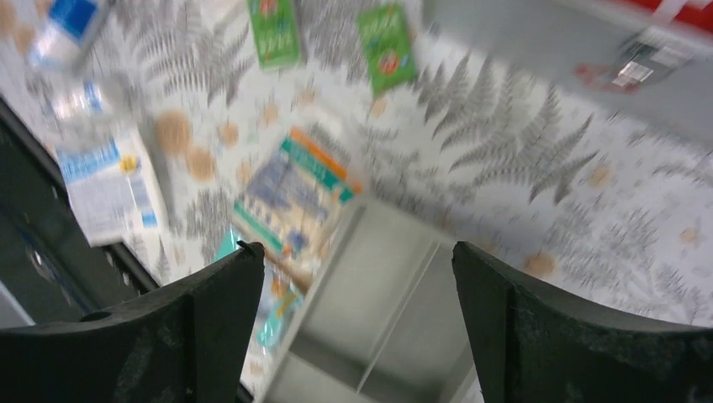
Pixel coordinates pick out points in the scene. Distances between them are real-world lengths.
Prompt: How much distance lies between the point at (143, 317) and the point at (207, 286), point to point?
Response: 24 millimeters.

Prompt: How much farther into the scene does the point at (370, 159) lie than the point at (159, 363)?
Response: 231 millimeters.

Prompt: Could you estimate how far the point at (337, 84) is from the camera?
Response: 303 millimeters.

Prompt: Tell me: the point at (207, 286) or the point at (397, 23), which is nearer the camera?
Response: The point at (207, 286).

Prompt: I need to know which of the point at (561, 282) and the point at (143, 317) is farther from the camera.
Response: The point at (561, 282).

